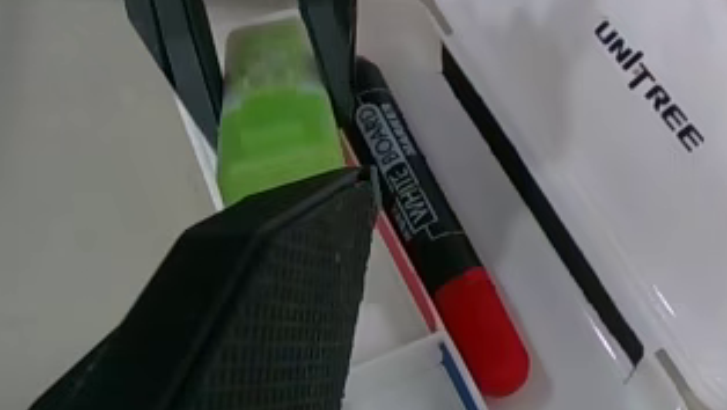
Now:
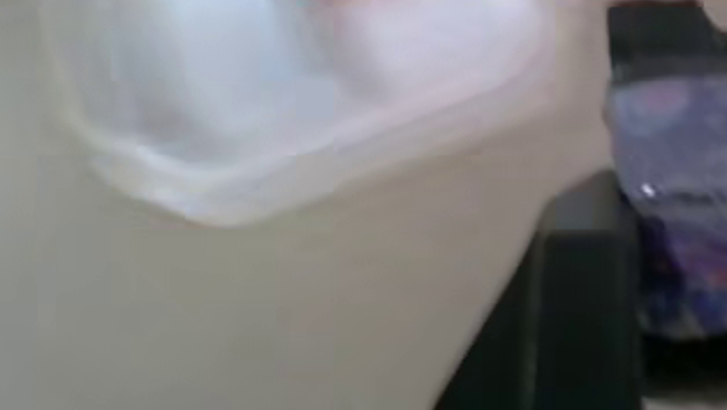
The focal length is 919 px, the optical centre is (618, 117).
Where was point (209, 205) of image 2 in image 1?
out of view
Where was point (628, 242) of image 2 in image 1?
on the gripper
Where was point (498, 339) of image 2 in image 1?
on the gripper
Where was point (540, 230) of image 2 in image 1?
on the gripper
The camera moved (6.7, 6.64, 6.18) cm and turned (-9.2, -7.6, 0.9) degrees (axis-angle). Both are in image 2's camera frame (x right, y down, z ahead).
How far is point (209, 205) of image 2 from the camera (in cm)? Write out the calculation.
In image 1: out of view, so can't triangulate
Estimated depth ~ 17.0 cm
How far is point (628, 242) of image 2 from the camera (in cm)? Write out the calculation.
In image 1: it moves with the camera, so can't triangulate
Estimated depth ~ 7.5 cm
